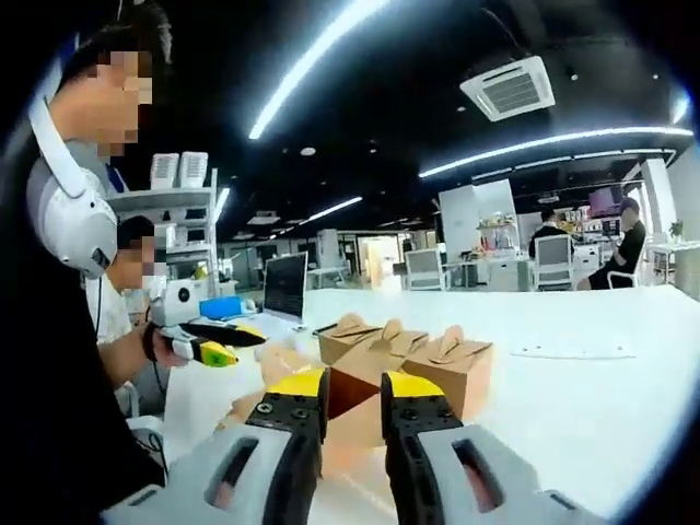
Question: If I'm looking through this camera, how far away is point column 421, row 361? (in feet)
Answer: 0.8 ft

Question: Not the pixel distance, the real one: how far is point column 388, row 77 from point column 378, row 159? (in feet)
Answer: 6.0 ft

Question: what is distance of point column 388, row 77 to the camera
(in feet)
Answer: 5.3 ft

Question: Of point column 451, row 208 and point column 378, row 159, which is a longer way from the camera?
Answer: point column 451, row 208

